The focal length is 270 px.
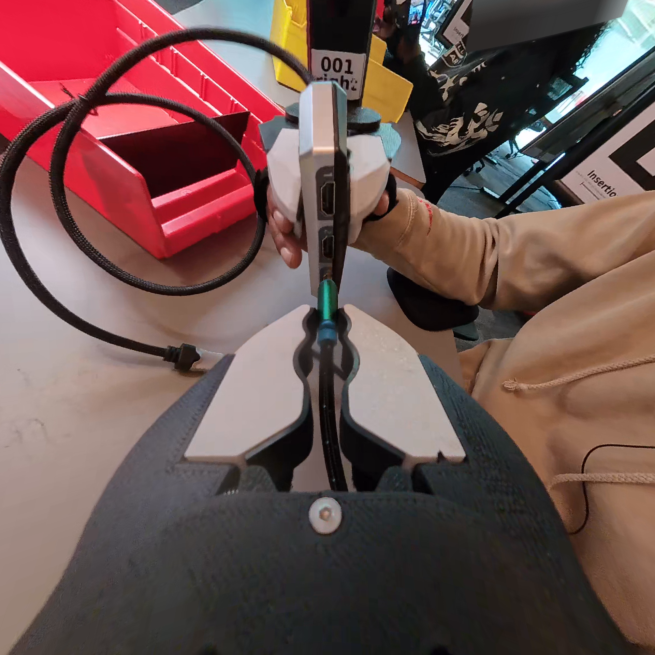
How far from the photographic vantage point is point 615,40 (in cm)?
320.7

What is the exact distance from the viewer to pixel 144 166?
26.6cm

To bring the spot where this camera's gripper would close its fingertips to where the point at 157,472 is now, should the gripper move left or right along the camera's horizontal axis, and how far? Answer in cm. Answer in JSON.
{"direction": "left", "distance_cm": 3.7}

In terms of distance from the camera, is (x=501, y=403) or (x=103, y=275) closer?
(x=103, y=275)

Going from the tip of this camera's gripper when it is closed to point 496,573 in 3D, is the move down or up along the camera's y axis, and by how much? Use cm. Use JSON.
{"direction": "down", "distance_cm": 4.8}

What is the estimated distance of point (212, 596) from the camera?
0.04m

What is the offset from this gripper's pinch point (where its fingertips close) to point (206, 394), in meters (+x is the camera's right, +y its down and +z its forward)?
(-0.034, 0.028, -0.065)

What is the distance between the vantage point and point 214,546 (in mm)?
46

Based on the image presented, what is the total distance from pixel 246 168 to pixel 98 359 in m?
0.20

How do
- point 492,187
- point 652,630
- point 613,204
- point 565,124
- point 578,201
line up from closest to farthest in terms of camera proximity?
1. point 652,630
2. point 613,204
3. point 578,201
4. point 565,124
5. point 492,187

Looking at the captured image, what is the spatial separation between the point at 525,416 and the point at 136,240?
1.502 ft

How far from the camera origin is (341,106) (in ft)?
0.38

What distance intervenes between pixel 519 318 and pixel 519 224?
206.9 centimetres

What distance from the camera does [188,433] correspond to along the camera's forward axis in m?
0.07

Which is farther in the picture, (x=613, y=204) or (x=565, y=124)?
(x=565, y=124)

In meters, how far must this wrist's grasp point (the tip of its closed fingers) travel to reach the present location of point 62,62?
0.47

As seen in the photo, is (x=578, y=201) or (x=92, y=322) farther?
(x=578, y=201)

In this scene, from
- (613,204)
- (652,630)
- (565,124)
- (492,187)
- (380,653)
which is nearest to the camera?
(380,653)

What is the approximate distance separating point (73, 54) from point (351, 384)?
0.53 meters

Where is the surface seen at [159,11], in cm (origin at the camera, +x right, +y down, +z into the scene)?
(-19.3, -36.2, 31.5)

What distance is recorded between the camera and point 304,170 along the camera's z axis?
113mm

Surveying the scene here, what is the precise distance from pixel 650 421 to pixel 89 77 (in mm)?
726

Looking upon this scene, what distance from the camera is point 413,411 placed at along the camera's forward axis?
74mm

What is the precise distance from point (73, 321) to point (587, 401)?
459mm

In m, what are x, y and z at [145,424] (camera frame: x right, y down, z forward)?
(-0.142, 0.075, 0.213)

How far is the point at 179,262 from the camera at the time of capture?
11.44 inches

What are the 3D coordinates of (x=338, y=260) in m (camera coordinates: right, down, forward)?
(0.006, -0.035, 0.143)
